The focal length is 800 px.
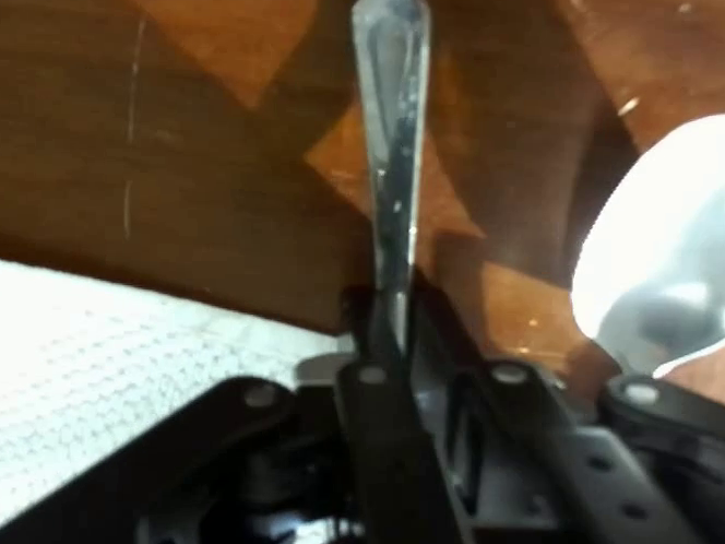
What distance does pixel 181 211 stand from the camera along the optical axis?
16.8cm

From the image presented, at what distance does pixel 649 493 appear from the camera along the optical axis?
0.323ft

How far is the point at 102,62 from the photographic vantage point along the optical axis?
154 mm

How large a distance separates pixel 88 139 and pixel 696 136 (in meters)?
0.116

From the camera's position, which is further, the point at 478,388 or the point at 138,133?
the point at 138,133

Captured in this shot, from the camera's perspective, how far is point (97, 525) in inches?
3.56

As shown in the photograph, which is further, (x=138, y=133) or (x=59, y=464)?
(x=59, y=464)

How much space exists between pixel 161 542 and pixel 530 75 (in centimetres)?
10.5

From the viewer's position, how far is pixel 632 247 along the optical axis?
0.157 meters

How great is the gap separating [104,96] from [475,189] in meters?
0.077

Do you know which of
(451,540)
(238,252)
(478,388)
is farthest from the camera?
(238,252)

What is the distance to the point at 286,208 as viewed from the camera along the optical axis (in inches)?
6.55

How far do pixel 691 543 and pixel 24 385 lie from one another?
0.151m

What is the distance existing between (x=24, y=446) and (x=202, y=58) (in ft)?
0.361

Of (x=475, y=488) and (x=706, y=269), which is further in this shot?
(x=706, y=269)

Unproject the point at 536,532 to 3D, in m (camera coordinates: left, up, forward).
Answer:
(-0.020, -0.031, 0.100)

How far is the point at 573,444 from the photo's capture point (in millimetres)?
106

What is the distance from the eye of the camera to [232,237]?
0.170 metres

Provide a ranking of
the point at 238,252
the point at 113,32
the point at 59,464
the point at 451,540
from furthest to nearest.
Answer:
the point at 59,464
the point at 238,252
the point at 113,32
the point at 451,540

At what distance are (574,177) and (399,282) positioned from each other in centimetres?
3.9

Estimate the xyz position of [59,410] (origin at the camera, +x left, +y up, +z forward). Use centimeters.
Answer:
(7.4, -3.4, 18.9)

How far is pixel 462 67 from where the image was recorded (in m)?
0.152

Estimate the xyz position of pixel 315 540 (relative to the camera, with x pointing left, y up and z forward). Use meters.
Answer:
(0.012, -0.066, 0.199)
